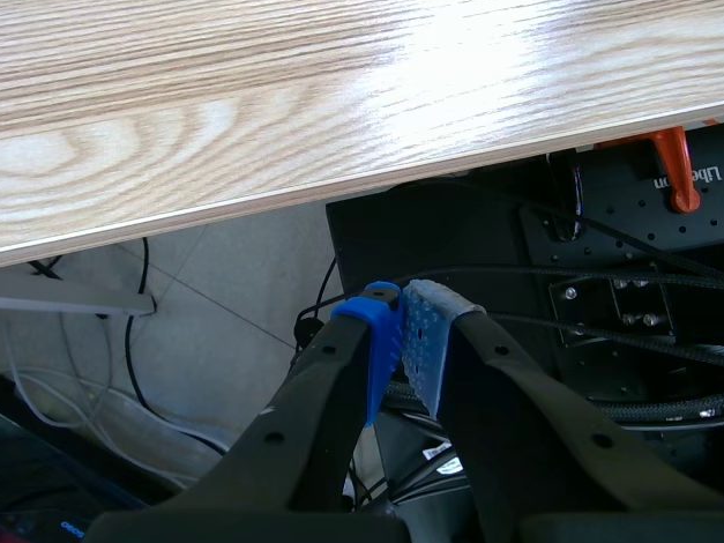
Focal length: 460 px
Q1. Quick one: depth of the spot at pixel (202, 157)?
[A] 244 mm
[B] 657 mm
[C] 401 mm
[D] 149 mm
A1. D

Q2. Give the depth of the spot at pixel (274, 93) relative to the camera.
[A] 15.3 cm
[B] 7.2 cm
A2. A

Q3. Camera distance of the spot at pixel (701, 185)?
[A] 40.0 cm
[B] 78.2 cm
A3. A

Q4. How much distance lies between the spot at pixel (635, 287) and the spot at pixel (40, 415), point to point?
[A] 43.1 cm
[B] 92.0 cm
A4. B

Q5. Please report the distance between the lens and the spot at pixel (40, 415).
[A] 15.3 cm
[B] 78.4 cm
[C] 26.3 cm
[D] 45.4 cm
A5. B

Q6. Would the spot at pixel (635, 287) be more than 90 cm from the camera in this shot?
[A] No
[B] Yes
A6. A

